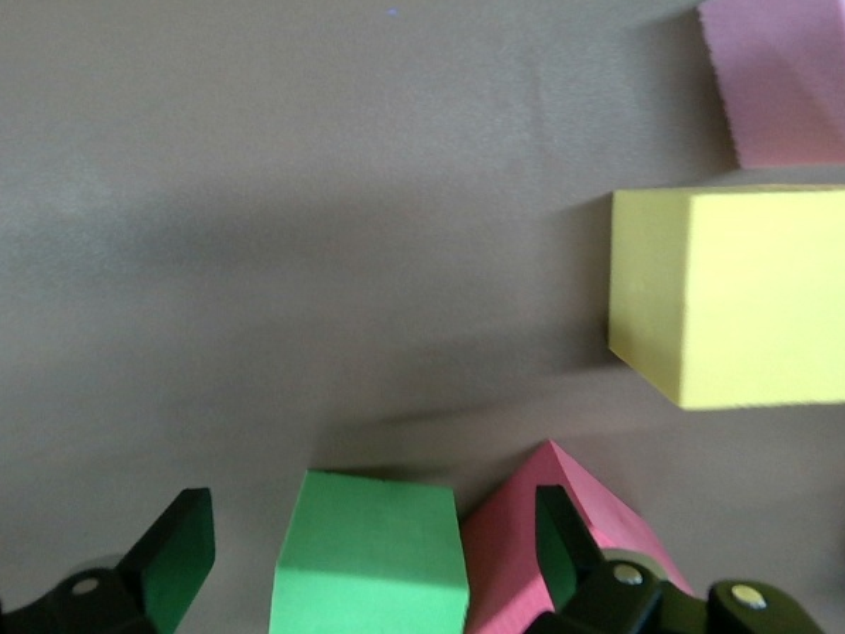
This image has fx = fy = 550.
Are my jaws positioned on the right of the yellow foam cube at pixel <736, 295>?
No.

Pretend the robot grabs the green block at pixel <371, 562> and brings it to the yellow foam cube at pixel <736, 295>. Does the gripper carry it left or right in the frame?
Right.

Which vertical image direction gets the gripper out of the way of the green block at pixel <371, 562>?
Up.

In the image, does the green block at pixel <371, 562> appear up or down from the yellow foam cube at pixel <736, 295>?
Down.

